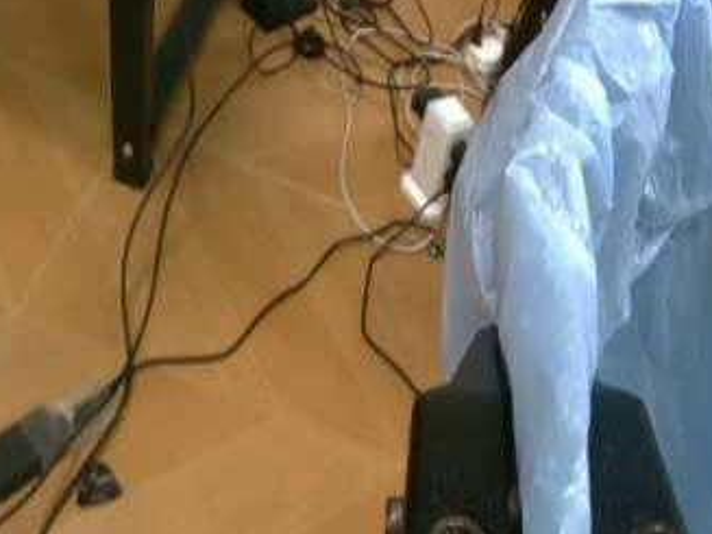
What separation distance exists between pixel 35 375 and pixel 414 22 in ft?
3.620

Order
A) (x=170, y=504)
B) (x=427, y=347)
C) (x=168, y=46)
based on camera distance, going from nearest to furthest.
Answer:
(x=170, y=504)
(x=427, y=347)
(x=168, y=46)

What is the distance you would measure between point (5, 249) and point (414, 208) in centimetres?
68.5

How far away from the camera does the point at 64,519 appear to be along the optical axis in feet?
3.035

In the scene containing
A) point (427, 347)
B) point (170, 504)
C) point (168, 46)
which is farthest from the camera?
point (168, 46)

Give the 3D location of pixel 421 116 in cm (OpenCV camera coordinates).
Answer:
(15.0, -24.0, 155.6)

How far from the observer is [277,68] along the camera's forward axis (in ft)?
5.063

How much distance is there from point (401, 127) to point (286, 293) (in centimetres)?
46.0

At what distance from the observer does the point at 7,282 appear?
1113 mm

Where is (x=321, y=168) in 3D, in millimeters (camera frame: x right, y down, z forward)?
(-58, -137, 1404)

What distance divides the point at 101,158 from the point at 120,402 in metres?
0.391

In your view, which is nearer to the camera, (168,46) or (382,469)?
(382,469)

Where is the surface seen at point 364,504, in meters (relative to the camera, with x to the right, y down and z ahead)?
(0.016, 0.260, 1.016)

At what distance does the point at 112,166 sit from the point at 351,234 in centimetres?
41.0

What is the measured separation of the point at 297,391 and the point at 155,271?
0.892ft

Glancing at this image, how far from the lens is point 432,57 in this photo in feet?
5.582

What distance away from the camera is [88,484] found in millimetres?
952

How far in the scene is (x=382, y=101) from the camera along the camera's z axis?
1.568 metres

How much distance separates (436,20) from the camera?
1812 mm

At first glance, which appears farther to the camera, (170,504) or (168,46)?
(168,46)

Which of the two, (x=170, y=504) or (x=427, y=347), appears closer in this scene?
(x=170, y=504)

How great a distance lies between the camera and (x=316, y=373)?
1.131 m

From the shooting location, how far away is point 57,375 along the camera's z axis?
1038mm
